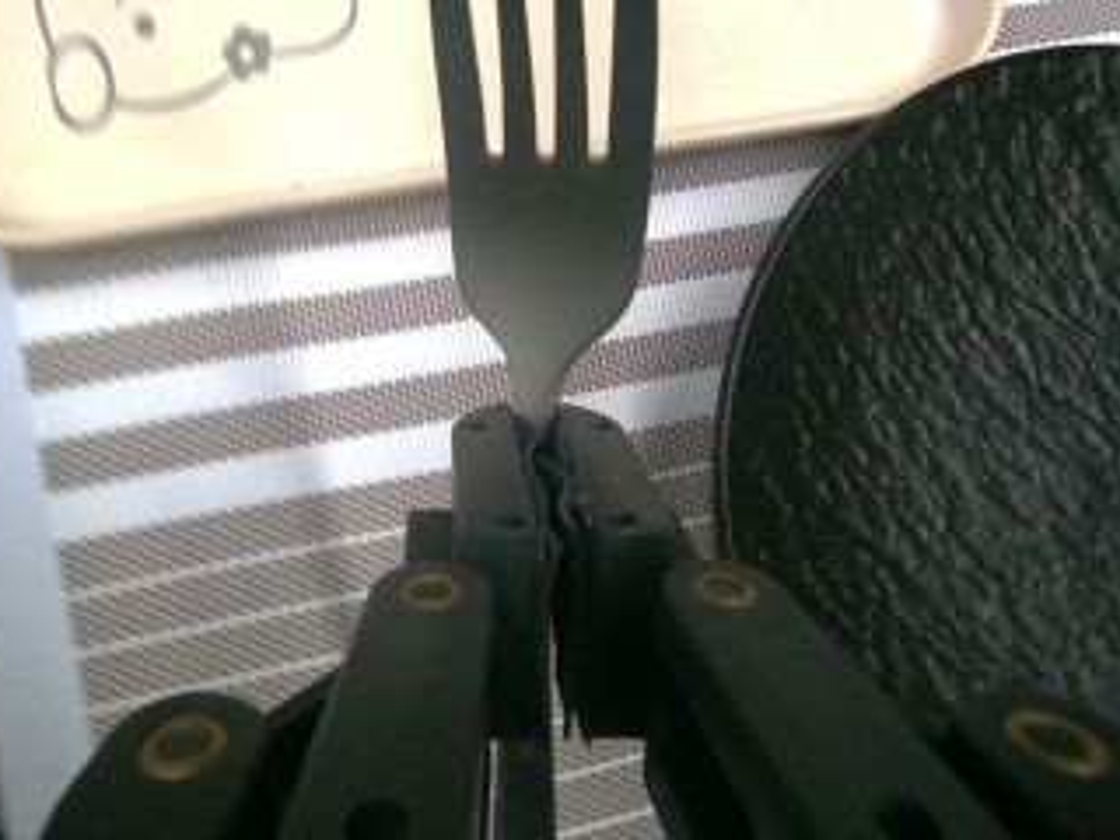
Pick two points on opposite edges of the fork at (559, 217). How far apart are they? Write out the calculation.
Actual size ~ 2.6 cm
Endpoints: (453, 217), (645, 217)
Apparent size = 645 - 453 = 192 px
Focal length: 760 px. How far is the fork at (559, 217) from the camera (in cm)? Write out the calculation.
Depth = focal length * actual size / apparent size = 760 * 2.6 / 192 = 10.3 cm
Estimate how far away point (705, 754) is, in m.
0.065
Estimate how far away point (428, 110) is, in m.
0.181
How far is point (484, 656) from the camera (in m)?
0.062
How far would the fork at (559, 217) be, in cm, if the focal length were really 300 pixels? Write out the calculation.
Depth = focal length * actual size / apparent size = 300 * 2.6 / 192 = 4.1 cm
